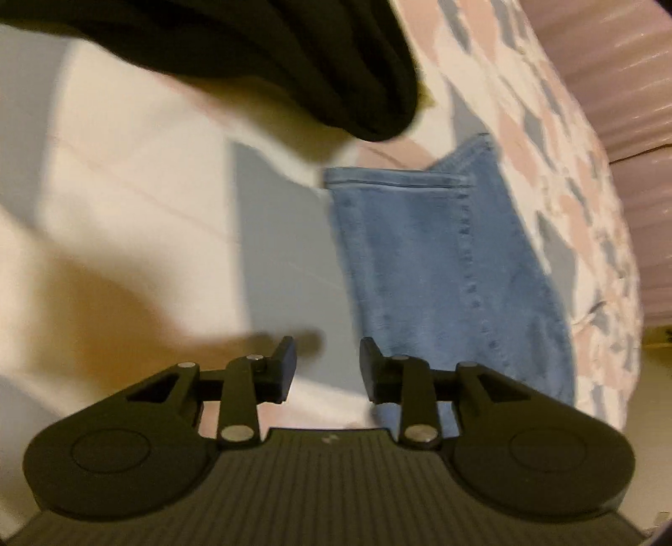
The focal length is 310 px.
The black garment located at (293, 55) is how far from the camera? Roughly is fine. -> 5 in
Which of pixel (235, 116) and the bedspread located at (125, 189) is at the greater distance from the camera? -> pixel (235, 116)
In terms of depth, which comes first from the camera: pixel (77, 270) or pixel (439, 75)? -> pixel (77, 270)
